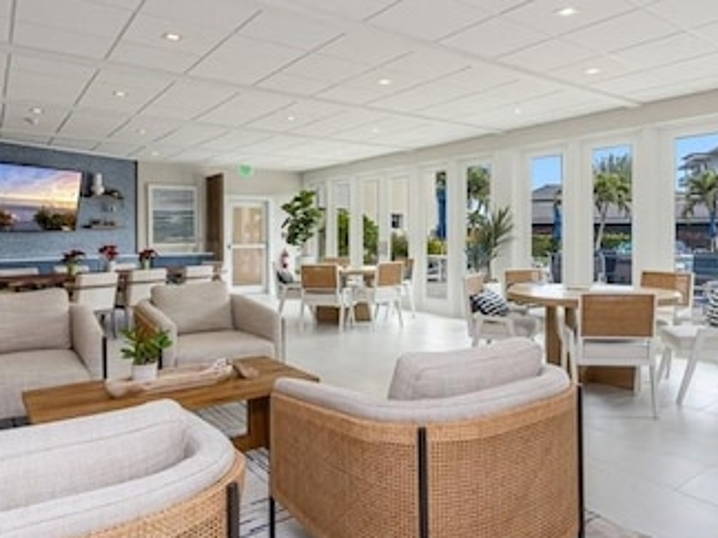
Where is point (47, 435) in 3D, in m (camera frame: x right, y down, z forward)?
(-0.67, 0.36, 1.32)

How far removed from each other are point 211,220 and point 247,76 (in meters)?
6.62

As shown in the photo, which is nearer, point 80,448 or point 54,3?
point 80,448

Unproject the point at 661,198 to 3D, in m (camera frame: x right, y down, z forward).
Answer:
(3.28, -0.78, 5.91)

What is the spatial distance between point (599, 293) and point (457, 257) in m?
4.73

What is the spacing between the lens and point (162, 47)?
437 centimetres

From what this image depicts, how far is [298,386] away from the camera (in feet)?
7.11

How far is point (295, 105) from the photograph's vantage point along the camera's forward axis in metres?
6.20

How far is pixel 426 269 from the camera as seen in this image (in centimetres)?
935

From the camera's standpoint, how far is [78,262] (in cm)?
882

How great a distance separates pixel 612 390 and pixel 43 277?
6.61 metres

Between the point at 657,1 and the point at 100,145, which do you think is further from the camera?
the point at 100,145

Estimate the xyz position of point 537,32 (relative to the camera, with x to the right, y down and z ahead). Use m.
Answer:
(1.27, -1.69, 3.88)

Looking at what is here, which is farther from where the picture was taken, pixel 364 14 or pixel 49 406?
pixel 364 14

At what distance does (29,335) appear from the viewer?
4.12m

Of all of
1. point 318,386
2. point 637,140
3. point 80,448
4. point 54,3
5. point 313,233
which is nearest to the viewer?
point 80,448

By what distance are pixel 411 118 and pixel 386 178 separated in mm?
3362

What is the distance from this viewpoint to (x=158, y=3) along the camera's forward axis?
352cm

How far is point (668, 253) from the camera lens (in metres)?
5.88

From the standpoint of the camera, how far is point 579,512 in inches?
82.6

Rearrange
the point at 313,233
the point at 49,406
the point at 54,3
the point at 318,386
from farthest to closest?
1. the point at 313,233
2. the point at 54,3
3. the point at 49,406
4. the point at 318,386

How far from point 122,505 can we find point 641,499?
252 cm

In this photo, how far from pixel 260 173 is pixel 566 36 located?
904cm
